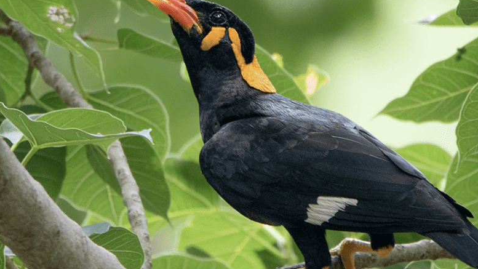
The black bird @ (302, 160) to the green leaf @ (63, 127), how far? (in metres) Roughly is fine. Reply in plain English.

It's about 0.17m.

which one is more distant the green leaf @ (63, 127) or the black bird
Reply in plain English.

The black bird is further away.

